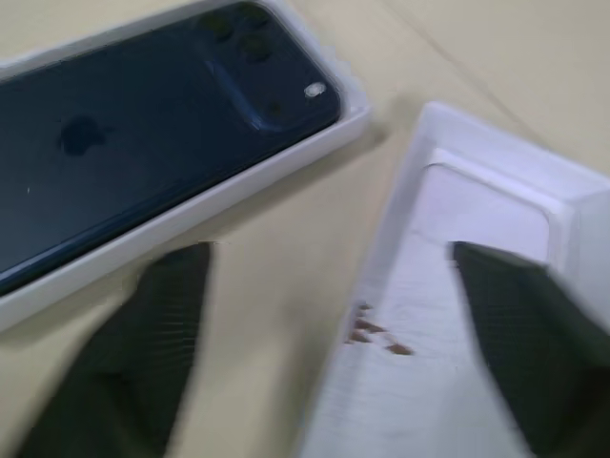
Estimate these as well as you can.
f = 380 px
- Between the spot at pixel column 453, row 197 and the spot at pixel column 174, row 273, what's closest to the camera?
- The spot at pixel column 174, row 273.
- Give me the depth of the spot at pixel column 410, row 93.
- 0.198 m.
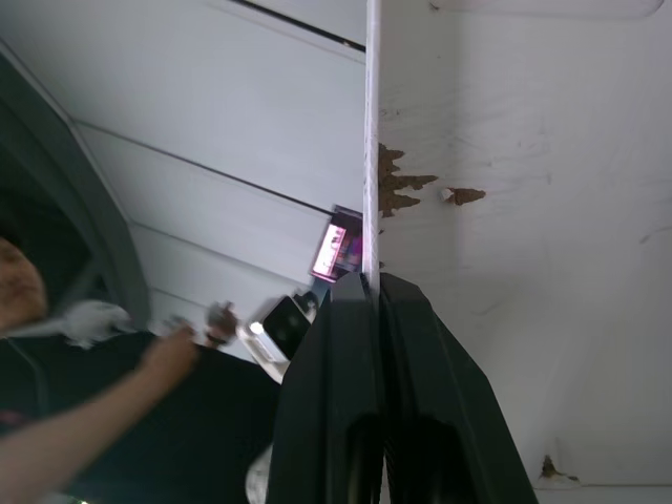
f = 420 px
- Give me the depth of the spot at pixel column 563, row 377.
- 0.120 m.
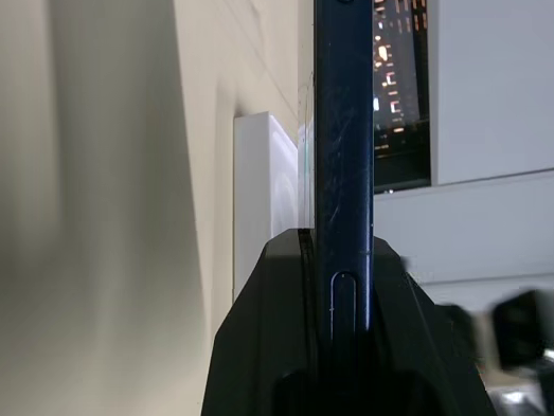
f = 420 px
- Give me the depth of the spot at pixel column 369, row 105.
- 0.064 m.
